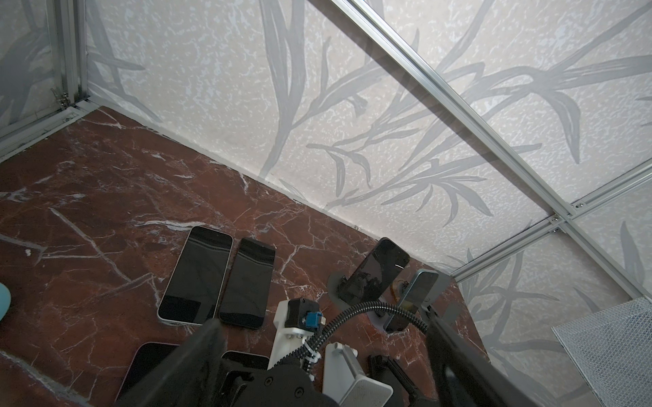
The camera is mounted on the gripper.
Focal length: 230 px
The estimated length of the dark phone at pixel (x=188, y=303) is 142 mm.
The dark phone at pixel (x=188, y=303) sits 327 mm from the camera.
